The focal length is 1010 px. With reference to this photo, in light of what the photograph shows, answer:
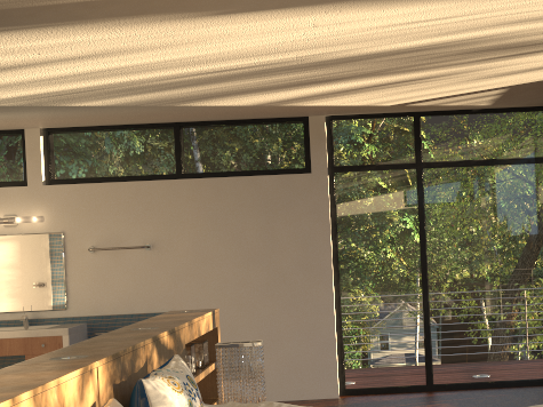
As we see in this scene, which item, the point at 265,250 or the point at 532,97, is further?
the point at 265,250

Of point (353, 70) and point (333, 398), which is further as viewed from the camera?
point (333, 398)

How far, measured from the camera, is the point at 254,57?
13.9 ft

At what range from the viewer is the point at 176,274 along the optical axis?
8.96 meters

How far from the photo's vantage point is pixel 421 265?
8862 millimetres

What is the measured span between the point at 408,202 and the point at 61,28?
598 cm

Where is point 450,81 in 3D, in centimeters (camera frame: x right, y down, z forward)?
(107, -73, 601)

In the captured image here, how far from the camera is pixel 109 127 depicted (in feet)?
30.0

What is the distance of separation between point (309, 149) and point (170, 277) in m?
1.64

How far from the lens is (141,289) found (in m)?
8.99

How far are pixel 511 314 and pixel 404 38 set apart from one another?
4.94m

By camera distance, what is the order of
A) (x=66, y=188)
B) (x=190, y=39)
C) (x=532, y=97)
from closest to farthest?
(x=190, y=39)
(x=532, y=97)
(x=66, y=188)

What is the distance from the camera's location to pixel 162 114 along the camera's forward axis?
6547mm

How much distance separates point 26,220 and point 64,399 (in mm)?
5875

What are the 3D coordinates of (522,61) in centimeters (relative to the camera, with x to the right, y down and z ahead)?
(144, -82, 572)

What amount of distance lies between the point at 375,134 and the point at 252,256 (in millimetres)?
1530

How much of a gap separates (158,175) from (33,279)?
54.8 inches

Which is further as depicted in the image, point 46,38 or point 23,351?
point 23,351

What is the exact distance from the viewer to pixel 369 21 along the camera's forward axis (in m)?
3.92

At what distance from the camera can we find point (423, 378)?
8819 mm

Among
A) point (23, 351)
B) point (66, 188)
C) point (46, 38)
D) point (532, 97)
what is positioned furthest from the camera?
point (66, 188)

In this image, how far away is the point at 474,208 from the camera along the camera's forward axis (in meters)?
8.83

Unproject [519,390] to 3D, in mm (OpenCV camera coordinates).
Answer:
(2141, 1621, 8525)
